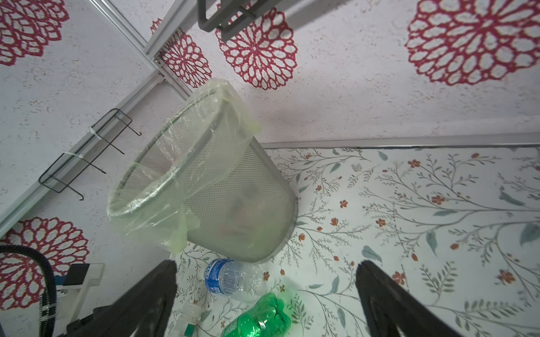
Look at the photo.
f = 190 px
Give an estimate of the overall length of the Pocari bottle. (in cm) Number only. 13.4
